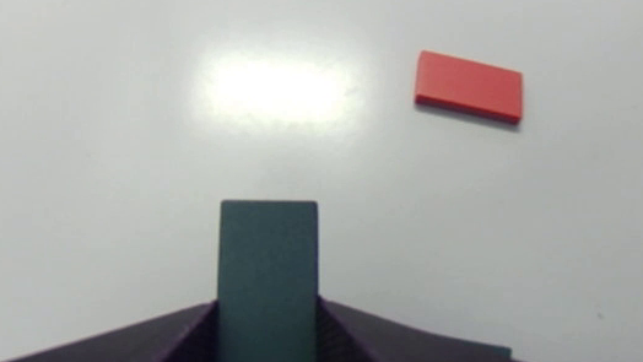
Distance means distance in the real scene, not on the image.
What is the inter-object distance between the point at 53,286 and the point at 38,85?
84 millimetres

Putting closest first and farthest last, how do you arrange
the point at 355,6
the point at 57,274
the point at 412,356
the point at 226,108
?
the point at 412,356 < the point at 57,274 < the point at 226,108 < the point at 355,6

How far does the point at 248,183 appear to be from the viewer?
0.189 m

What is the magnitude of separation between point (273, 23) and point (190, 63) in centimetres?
3.7

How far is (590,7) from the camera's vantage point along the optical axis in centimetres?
23.2

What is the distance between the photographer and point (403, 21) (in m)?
0.220

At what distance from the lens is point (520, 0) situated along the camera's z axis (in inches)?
9.05

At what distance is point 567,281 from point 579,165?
0.046 m

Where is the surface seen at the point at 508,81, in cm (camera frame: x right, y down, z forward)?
(7.3, -3.8, 20.5)

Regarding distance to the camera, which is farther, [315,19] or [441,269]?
[315,19]

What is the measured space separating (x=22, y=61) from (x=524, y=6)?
0.218m

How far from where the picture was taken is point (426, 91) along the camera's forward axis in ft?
0.660

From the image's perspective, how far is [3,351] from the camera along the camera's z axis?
0.526 ft

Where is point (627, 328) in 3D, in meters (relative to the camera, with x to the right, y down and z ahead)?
(0.112, 0.053, 0.175)

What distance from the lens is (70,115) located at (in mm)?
196

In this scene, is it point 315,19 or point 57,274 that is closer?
point 57,274

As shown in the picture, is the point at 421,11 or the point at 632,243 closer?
the point at 632,243

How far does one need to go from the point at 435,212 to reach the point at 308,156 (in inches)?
1.89

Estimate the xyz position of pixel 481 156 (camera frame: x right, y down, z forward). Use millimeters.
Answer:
(59, -9, 198)

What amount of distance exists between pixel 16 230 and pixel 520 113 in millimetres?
190

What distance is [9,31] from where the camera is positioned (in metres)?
0.211

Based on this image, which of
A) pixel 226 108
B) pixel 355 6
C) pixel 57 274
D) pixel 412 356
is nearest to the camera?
pixel 412 356

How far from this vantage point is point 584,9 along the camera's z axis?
0.231 metres
